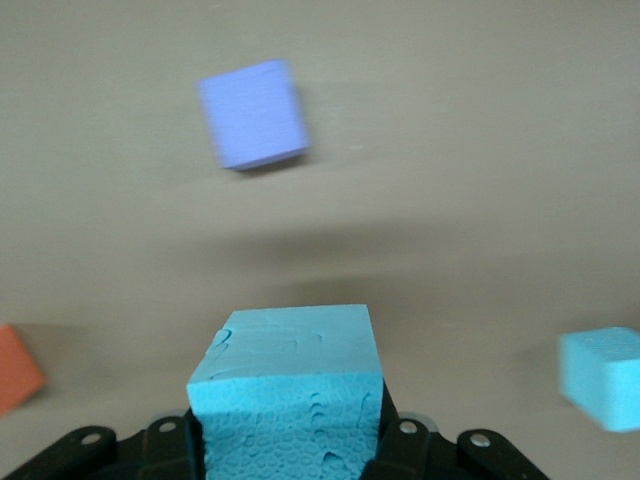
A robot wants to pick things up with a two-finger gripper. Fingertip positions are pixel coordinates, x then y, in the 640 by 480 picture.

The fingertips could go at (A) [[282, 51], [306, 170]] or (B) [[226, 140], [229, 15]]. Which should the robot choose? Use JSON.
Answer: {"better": "A", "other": "finger_hits_object"}

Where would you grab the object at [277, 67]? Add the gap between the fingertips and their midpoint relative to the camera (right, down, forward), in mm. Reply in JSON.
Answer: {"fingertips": [[203, 134], [310, 107]], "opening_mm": 80, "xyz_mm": [-48, -90, 281]}

